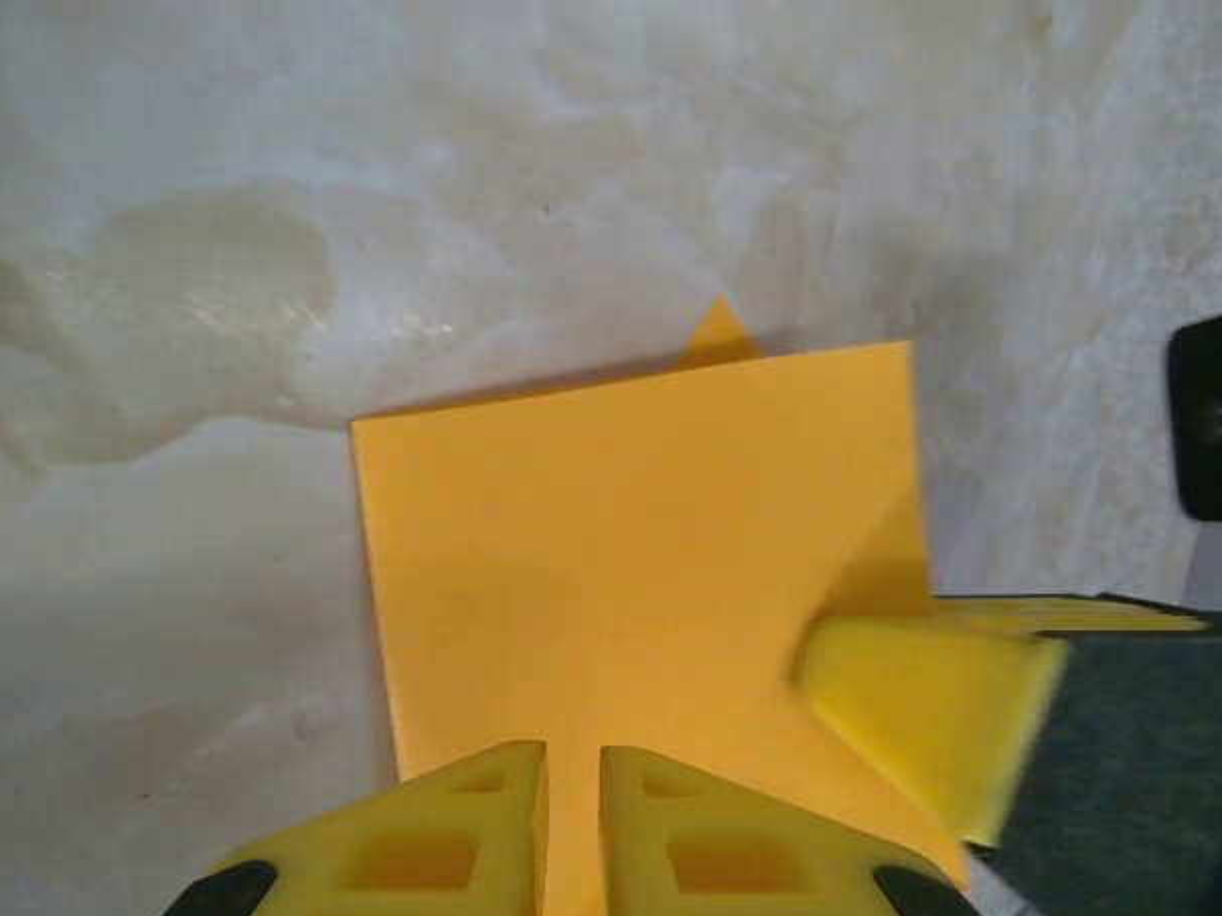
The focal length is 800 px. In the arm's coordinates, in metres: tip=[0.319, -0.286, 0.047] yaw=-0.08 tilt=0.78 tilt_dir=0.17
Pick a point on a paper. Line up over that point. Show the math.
Paper: at (606, 562)
Spot straight below the gripper: (431, 689)
Gap right in the image ≈ 0.031 m
Gap up in the image ≈ 0.014 m
Image right, in the arm's axes = (cos(yaw), sin(yaw)) = (cos(-0.08), sin(-0.08)) = (0.997, -0.080)
Image up, in the arm's axes = (-sin(yaw), cos(yaw)) = (0.080, 0.997)
Move = gap right × image right + gap up × image up = 0.031 × (0.997, -0.080) + 0.014 × (0.080, 0.997) = (0.032, 0.011) m
Target = tip + move = (0.319, -0.286) + (0.032, 0.011) = (0.351, -0.275) m
Distance to move = √(0.032² + 0.011²) = 0.034 m
Already lined up (within 0.02 m)? 0.034 ≥ 0.02, so no
